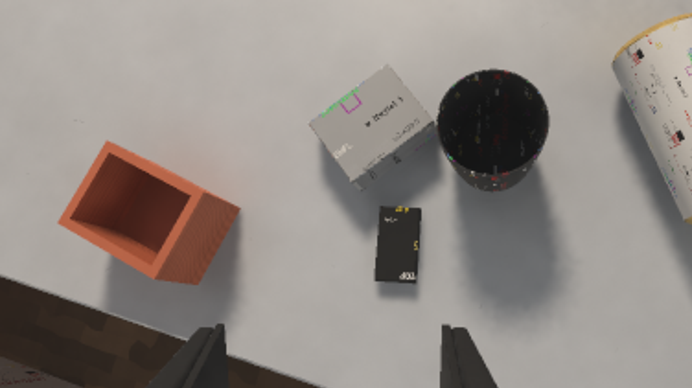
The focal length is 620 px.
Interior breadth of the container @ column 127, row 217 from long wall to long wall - 5.1cm
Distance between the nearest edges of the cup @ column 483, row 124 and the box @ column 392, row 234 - 3.6cm
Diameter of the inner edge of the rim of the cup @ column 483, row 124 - 6.6cm
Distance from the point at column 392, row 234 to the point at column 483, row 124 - 10.4cm
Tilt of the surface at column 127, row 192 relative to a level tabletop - 89°
